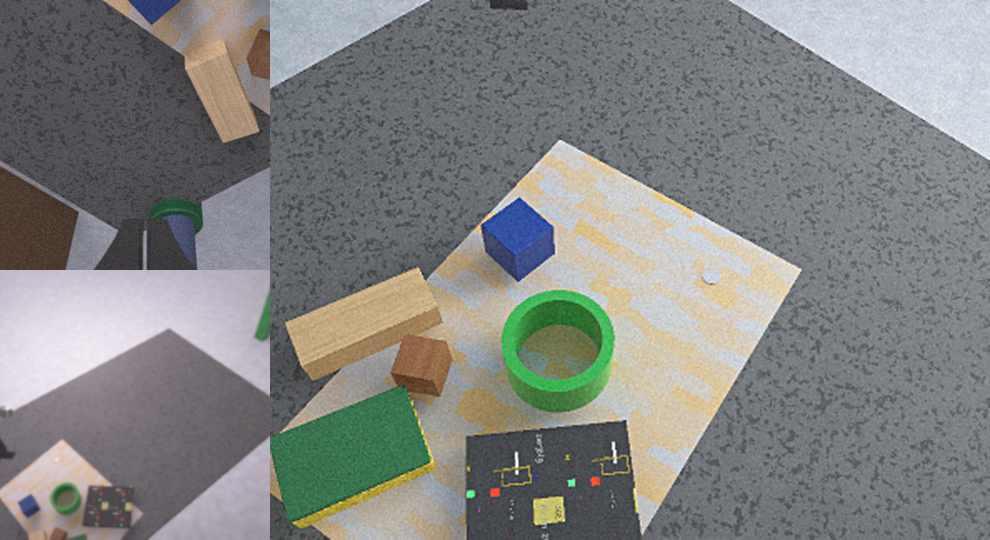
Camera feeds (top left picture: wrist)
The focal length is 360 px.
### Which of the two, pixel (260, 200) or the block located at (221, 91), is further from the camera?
Pixel (260, 200)

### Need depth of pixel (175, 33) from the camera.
0.394 meters

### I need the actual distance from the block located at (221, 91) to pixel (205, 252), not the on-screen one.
2.206 meters

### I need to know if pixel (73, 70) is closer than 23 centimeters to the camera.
No

